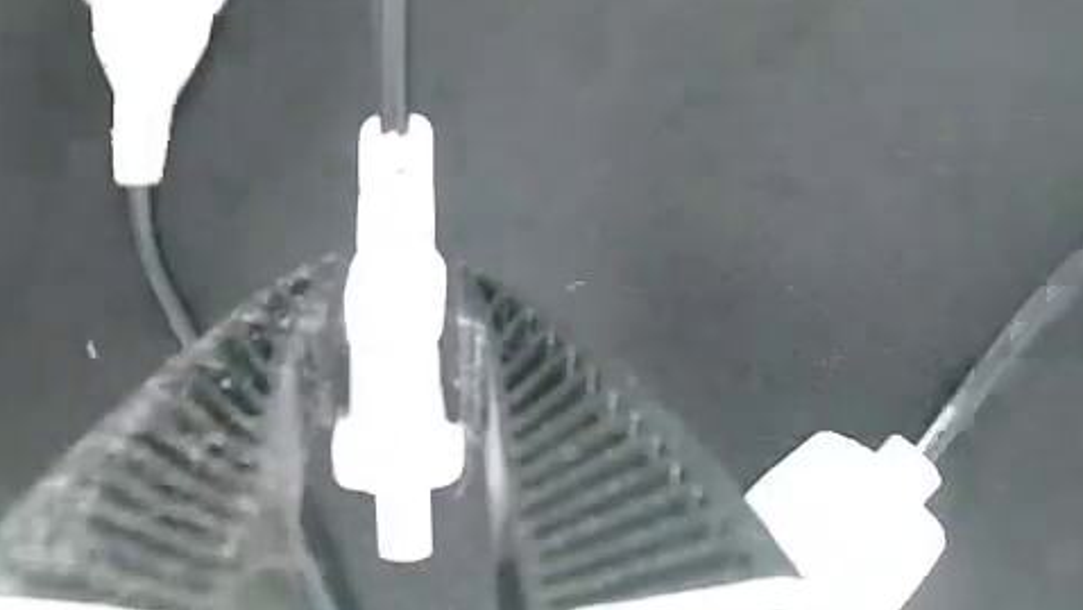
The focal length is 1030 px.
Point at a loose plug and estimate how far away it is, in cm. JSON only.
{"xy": [150, 35], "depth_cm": 18.7}
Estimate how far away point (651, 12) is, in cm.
19.9
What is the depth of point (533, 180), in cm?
20.3
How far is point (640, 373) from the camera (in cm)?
20.9
